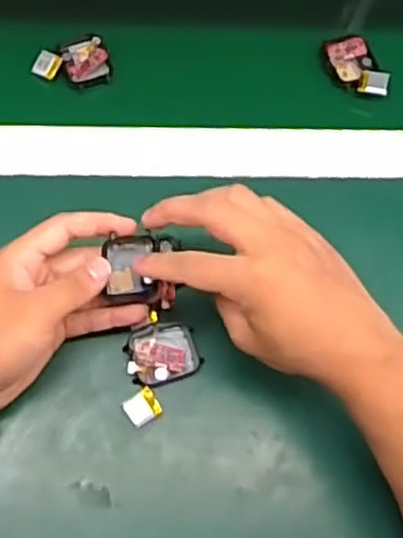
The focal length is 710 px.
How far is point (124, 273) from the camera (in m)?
0.444
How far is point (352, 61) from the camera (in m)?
0.565
